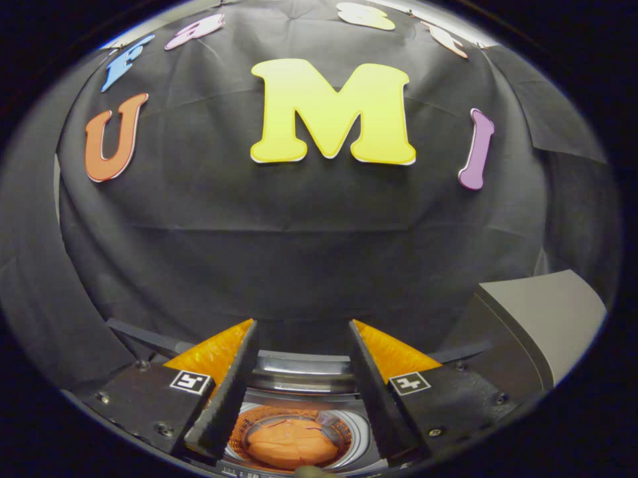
<question>Estimate the distance between the camera and the booth seen at 302,232. Measure in cm. Roughly is fine. Return JSON.</question>
<answer>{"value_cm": 41}</answer>
<question>Can you estimate how far the spot at 389,388 is from the booth seen at 302,232 in cm? Roughly is fine. Return JSON.</question>
<answer>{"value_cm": 36}</answer>
<question>Calculate the distance from the spot at 458,193 to the spot at 306,109. Measure in cm. Roughly is fine. Return JSON.</question>
<answer>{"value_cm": 39}</answer>
<question>In terms of distance from the camera, does the spot at 306,109 exceed the spot at 389,388? Return JSON.</question>
<answer>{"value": true}</answer>
<question>What's the distance from my viewpoint to the spot at 458,193 in cm? Roughly is fine. Return JSON.</question>
<answer>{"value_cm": 41}</answer>
<question>How far is the spot at 155,131 from where the picture was taken in cm? Roughly is fine. Return JSON.</question>
<answer>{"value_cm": 29}</answer>
<question>As seen in the photo, which lies farther from the camera: the spot at 196,180 or the spot at 218,322? Return JSON.</question>
<answer>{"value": "spot at 218,322"}</answer>
<question>distance from camera to the spot at 401,277 in cm? Roughly is fine. Return JSON.</question>
<answer>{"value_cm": 47}</answer>
